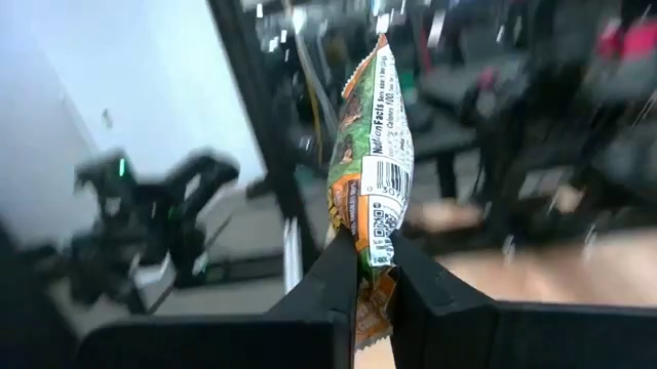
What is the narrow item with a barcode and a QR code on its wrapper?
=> It's a wrapped snack bar, probably a granola bar.
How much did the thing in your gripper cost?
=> I can't tell what it cost, as I don't see a price on it.
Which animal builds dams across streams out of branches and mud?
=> Beavers build dams out of branches and mud.
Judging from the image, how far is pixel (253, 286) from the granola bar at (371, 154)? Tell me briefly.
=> About 55 centimeters, straight-line.
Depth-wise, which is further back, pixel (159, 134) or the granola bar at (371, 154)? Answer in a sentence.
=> It's pixel (159, 134).
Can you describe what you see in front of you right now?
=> My dark gripper fingers are holding up a wrapped snack bar with a nutrition label and codes printed on it. Behind it is a blurry indoor space with dark equipment, including what looks like a black robotic device with small green lights on the left. A pale, bright surface fills the upper left.
